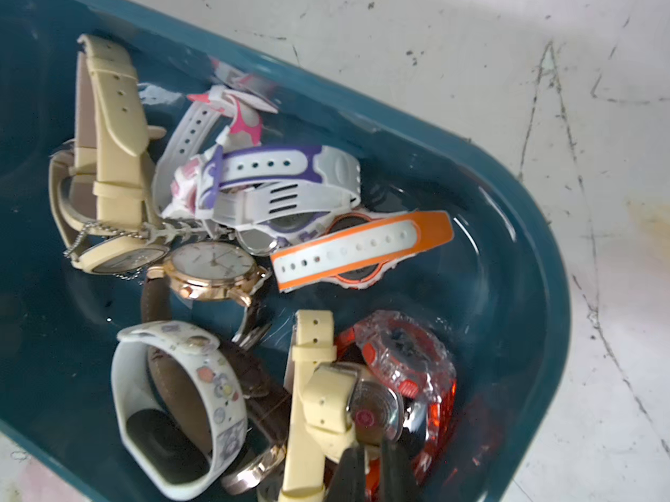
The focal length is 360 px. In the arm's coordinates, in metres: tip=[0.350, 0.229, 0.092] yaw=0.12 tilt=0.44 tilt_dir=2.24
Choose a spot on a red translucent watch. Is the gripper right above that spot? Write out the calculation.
Red translucent watch: at (406, 359)
Spot straight below the gripper: (395, 397)
Error right in the image ≈ 0.005 m
Error up in the image ≈ 0.015 m
Image right, in the arm's axes = (cos(yaw), sin(yaw)) = (cos(0.12), sin(0.12)) = (0.993, 0.120)
Image up, in the arm's axes = (-sin(yaw), cos(yaw)) = (-0.120, 0.993)
Move = error right × image right + error up × image up = 0.005 × (0.993, 0.120) + 0.015 × (-0.120, 0.993) = (0.003, 0.015) m
Goal = tip + move = (0.350, 0.229) + (0.003, 0.015) = (0.353, 0.244) m
Distance to move = √(0.003² + 0.015²) = 0.015 m
Lined up (within 0.02 m)? 0.015 < 0.02, so yes
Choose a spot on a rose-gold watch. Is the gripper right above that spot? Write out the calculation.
Rose-gold watch: at (209, 269)
Spot straight below the gripper: (395, 397)
Error right in the image ≈ -0.080 m
Error up in the image ≈ 0.042 m
Image right, in the arm's axes = (cos(yaw), sin(yaw)) = (cos(0.12), sin(0.12)) = (0.993, 0.120)
Image up, in the arm's axes = (-sin(yaw), cos(yaw)) = (-0.120, 0.993)
Move = error right × image right + error up × image up = -0.080 × (0.993, 0.120) + 0.042 × (-0.120, 0.993) = (-0.084, 0.032) m
Goal = tip + move = (0.350, 0.229) + (-0.084, 0.032) = (0.266, 0.261) m
Distance to move = √((-0.084)² + 0.032²) = 0.090 m
Lined up (within 0.02 m)? 0.090 ≥ 0.02, so no
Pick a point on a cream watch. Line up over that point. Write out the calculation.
Cream watch: at (319, 407)
Spot straight below the gripper: (395, 397)
Error right in the image ≈ -0.019 m
Error up in the image ≈ 0.006 m (measured parallel to the ground, though from here the point appears below the landing spot)
Image right, in the arm's axes = (cos(yaw), sin(yaw)) = (cos(0.12), sin(0.12)) = (0.993, 0.120)
Image up, in the arm's axes = (-sin(yaw), cos(yaw)) = (-0.120, 0.993)
Move = error right × image right + error up × image up = -0.019 × (0.993, 0.120) + 0.006 × (-0.120, 0.993) = (-0.020, 0.004) m
Goal = tip + move = (0.350, 0.229) + (-0.020, 0.004) = (0.330, 0.233) m
Distance to move = √((-0.020)² + 0.004²) = 0.02040 m
Lined up already (within 0.02 m)? 0.02040 ≥ 0.02, so no
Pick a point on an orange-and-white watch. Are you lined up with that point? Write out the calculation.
Orange-and-white watch: at (359, 249)
Spot straight below the gripper: (395, 397)
Error right in the image ≈ -0.013 m
Error up in the image ≈ 0.052 m
Image right, in the arm's axes = (cos(yaw), sin(yaw)) = (cos(0.12), sin(0.12)) = (0.993, 0.120)
Image up, in the arm's axes = (-sin(yaw), cos(yaw)) = (-0.120, 0.993)
Move = error right × image right + error up × image up = -0.013 × (0.993, 0.120) + 0.052 × (-0.120, 0.993) = (-0.019, 0.050) m
Goal = tip + move = (0.350, 0.229) + (-0.019, 0.050) = (0.331, 0.279) m
Distance to move = √((-0.019)² + 0.050²) = 0.053 m
Lined up (within 0.02 m)? 0.053 ≥ 0.02, so no
